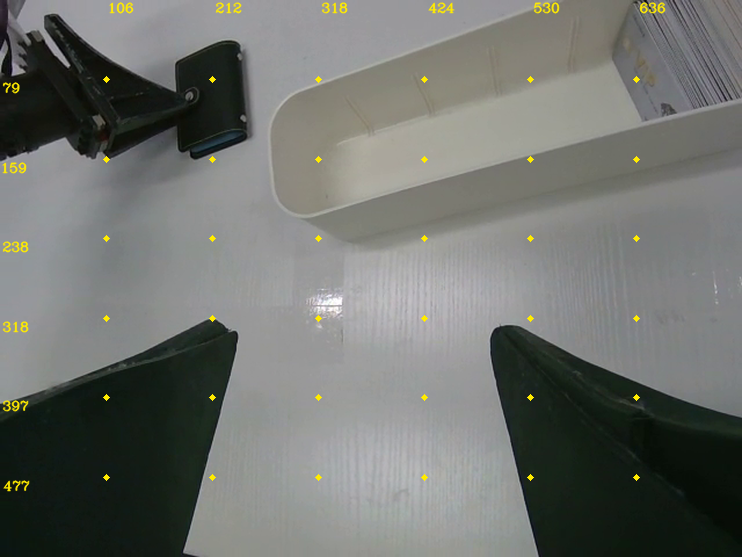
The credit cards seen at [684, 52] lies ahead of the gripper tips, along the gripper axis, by 19.9cm.
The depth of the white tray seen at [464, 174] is 28.3cm.
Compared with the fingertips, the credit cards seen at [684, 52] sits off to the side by 19.5cm to the right.
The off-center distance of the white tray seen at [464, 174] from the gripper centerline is 6.2cm to the right.
